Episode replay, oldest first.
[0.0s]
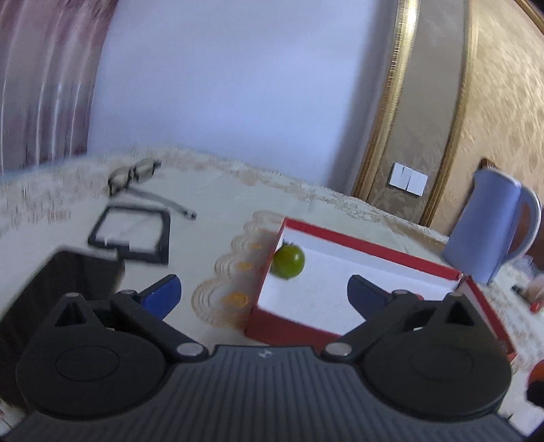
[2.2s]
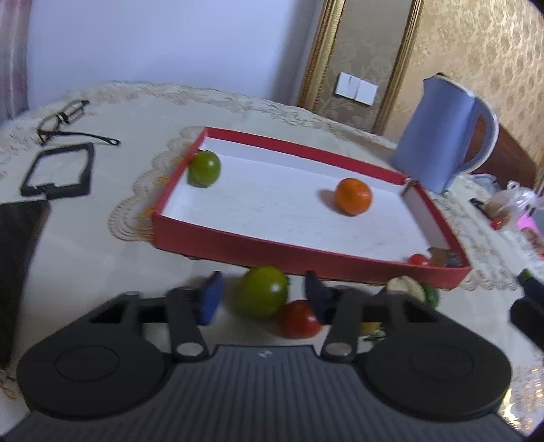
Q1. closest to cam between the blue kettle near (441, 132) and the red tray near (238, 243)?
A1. Comparing the blue kettle near (441, 132) with the red tray near (238, 243), the nearer to the camera is the red tray.

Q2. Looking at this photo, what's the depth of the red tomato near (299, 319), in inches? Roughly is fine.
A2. The z-distance from the camera to the red tomato near (299, 319) is 6 inches.

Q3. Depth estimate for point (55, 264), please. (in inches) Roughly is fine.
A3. Looking through the camera, point (55, 264) is about 5 inches away.

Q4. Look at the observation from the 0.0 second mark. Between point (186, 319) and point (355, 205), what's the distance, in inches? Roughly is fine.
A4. As the crow flies, point (186, 319) to point (355, 205) is 22 inches.

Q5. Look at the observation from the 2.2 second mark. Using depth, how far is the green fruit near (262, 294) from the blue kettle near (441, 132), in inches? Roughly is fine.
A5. The blue kettle near (441, 132) lies at a distance from the green fruit near (262, 294) of about 18 inches.

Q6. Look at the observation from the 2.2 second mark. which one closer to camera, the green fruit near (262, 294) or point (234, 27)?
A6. For the green fruit near (262, 294) versus point (234, 27), closer to the camera is the green fruit near (262, 294).

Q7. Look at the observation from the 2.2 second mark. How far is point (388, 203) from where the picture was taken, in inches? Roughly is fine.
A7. Along the camera's viewing axis, point (388, 203) is 13 inches out.

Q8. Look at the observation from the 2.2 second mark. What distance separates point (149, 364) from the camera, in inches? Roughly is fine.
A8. Along the camera's viewing axis, point (149, 364) is 2 inches out.

